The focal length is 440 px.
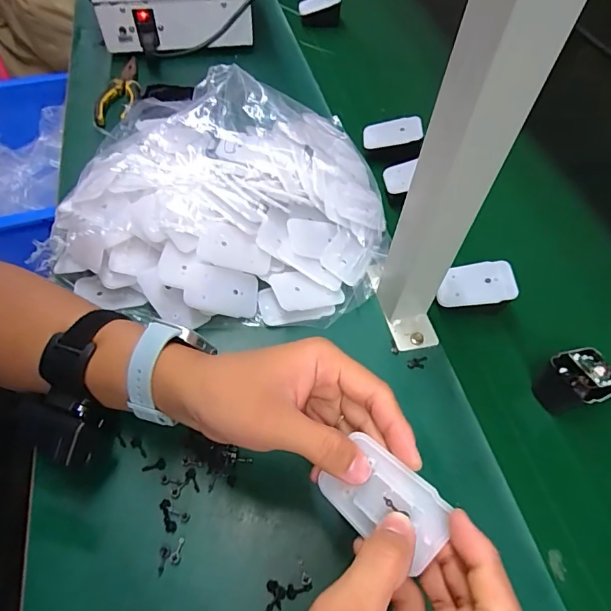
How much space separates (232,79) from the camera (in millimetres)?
497

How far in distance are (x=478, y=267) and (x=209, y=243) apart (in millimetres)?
254

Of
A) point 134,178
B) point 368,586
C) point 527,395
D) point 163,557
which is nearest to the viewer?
point 368,586

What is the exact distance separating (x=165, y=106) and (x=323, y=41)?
0.397 m

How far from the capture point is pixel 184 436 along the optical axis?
0.342 meters

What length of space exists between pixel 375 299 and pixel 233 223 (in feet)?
0.499

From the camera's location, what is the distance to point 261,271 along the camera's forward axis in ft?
1.372

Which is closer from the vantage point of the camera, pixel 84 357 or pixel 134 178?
pixel 84 357

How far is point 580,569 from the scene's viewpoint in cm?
31.5

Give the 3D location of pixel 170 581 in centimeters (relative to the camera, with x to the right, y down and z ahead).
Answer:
(-9.0, 18.4, 29.1)

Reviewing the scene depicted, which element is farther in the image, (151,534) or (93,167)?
(93,167)

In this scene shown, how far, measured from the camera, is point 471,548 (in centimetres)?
20.1

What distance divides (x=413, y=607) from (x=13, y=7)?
164.8 centimetres

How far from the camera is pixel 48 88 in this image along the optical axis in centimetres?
81.3

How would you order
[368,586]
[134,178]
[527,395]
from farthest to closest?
[134,178] → [527,395] → [368,586]

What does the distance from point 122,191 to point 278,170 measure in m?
0.153

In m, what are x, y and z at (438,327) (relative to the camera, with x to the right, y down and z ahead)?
(0.122, 0.020, 0.411)

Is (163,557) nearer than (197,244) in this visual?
Yes

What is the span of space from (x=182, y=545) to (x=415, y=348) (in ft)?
0.797

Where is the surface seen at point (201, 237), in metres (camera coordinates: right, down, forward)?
(-0.096, -0.062, 0.405)

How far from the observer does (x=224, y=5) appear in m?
0.627

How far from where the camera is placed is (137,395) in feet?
0.946

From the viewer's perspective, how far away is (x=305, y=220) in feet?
1.455
